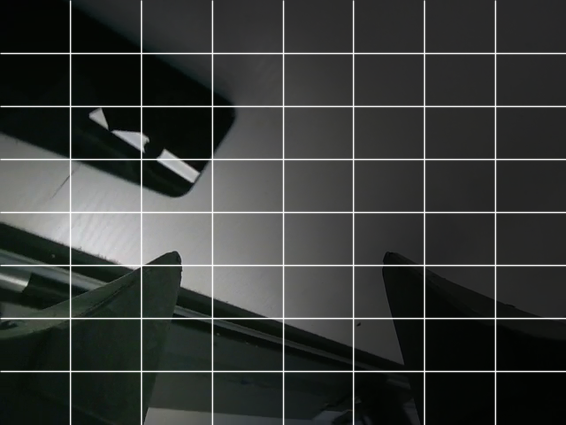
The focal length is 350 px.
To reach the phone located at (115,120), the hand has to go left.
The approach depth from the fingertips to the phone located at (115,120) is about 0.072m.
